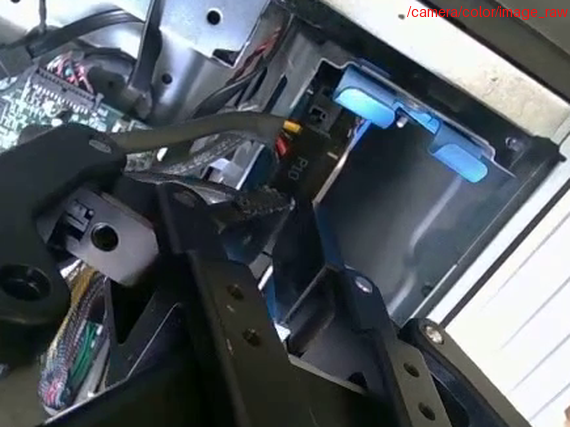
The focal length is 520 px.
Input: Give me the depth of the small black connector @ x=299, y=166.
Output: Roughly 14.2 centimeters.
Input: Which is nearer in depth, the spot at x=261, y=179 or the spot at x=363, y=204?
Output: The spot at x=261, y=179 is nearer.
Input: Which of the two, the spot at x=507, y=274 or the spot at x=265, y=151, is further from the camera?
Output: I'd go with the spot at x=507, y=274.
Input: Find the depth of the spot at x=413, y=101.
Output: That's 14.2 centimeters.
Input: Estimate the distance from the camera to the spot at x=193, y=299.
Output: The camera is 8.4 centimeters from the spot at x=193, y=299.
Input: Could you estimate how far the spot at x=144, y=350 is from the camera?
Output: Its depth is about 9.0 centimeters.
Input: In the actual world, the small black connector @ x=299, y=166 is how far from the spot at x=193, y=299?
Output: Just about 6.7 centimeters.
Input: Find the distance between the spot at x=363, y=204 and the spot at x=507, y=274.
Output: Just about 18.2 centimeters.
